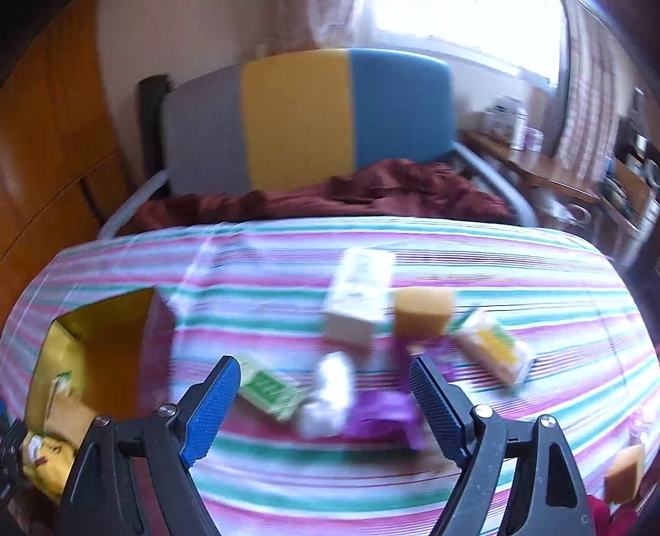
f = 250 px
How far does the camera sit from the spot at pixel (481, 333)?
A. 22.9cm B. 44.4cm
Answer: A
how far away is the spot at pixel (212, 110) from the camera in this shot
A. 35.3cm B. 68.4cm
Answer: B
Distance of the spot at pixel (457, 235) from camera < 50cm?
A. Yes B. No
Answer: A
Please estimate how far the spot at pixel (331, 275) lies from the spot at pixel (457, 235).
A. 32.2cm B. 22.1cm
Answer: B
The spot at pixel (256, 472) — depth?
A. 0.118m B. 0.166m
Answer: B
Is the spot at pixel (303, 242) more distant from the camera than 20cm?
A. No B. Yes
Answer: B
